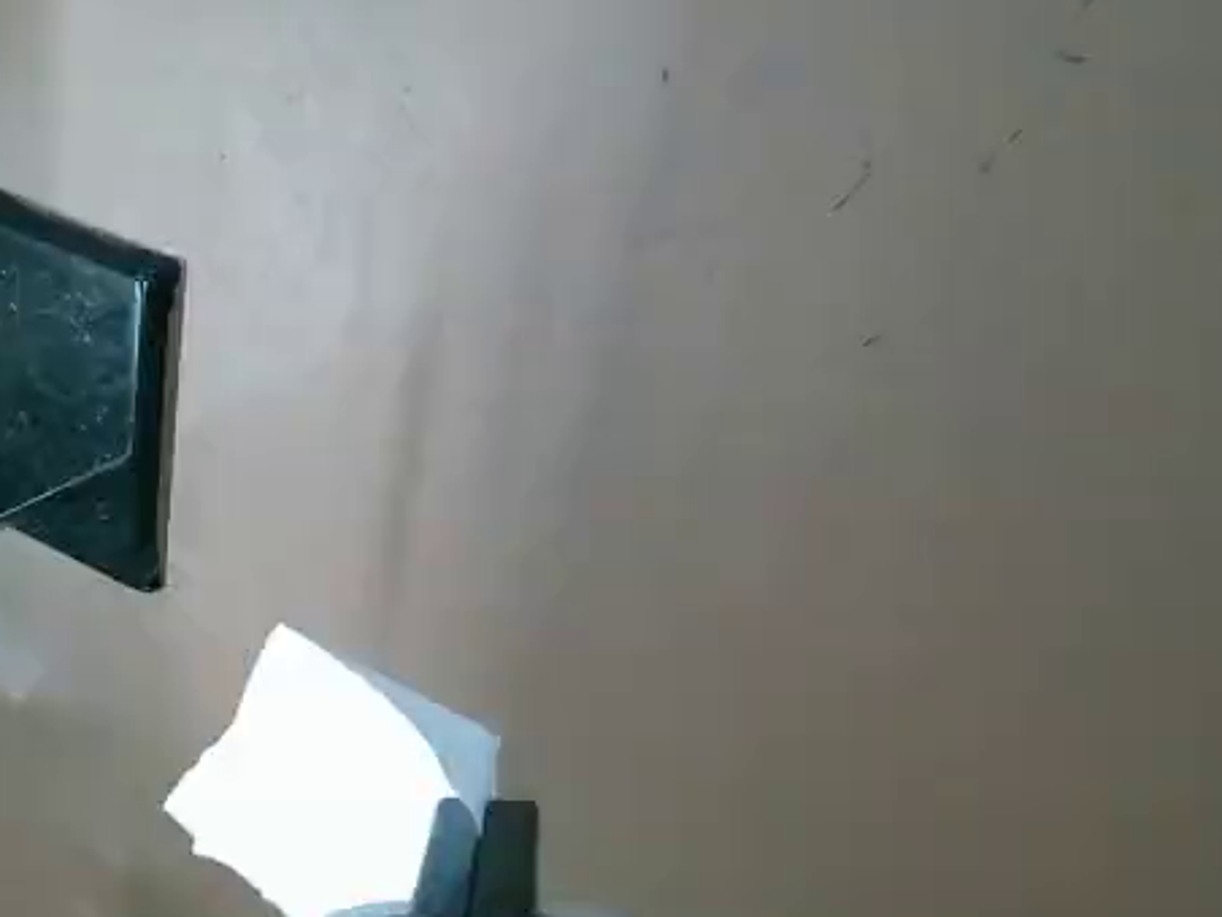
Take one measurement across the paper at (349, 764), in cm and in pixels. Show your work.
Real size ≈ 4.1 cm
Opposite edges: (266, 897), (400, 684)
Size in the image = sqrt((400 - 266)^2 + (897 - 684)^2) = 252 px
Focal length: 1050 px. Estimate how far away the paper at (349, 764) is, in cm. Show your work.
Distance = focal length * real size / size in the image = 1050 * 4.1 / 252 = 17.1 cm
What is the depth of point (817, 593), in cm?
46.3
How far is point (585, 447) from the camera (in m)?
0.48
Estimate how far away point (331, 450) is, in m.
0.54
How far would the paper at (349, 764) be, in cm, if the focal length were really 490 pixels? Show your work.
Distance = focal length * real size / size in the image = 490 * 4.1 / 252 = 8.0 cm
